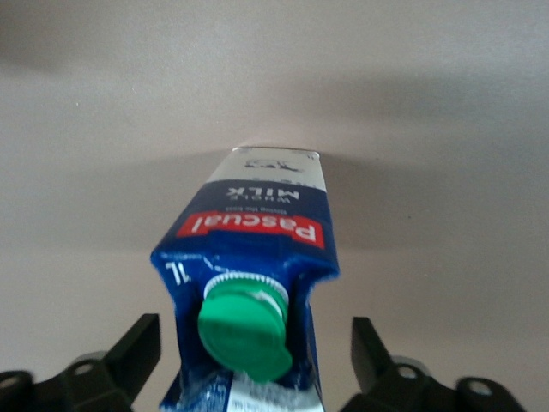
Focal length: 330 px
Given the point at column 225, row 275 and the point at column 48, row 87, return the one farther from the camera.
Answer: point at column 48, row 87
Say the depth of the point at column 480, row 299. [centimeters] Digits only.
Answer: 32.7
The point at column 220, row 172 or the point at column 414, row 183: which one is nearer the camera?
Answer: point at column 220, row 172
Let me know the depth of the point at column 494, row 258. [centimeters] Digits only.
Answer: 31.0
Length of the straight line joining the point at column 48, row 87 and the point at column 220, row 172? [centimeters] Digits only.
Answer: 18.8
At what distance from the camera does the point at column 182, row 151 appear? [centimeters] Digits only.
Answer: 28.7
